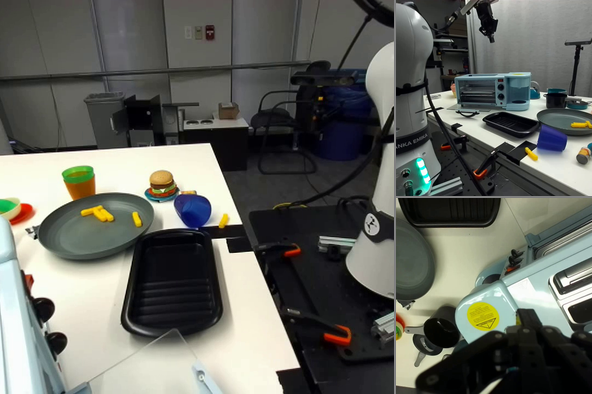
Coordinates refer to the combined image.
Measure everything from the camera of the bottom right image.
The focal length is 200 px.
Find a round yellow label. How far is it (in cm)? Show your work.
Position in the image: (483, 316)
Edges: (471, 305), (494, 327)
Size in pixels = sqrt((494 - 471)^2 + (327 - 305)^2) = 32 px
Real size ≈ 6.3 cm
Distance from the camera = focal length * real size / size in pixels = 200 * 6.3 / 32 = 39.4 cm
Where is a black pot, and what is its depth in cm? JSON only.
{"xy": [442, 328], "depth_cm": 67.2}
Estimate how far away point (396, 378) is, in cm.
87.8
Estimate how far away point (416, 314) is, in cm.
69.1
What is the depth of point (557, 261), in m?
0.32
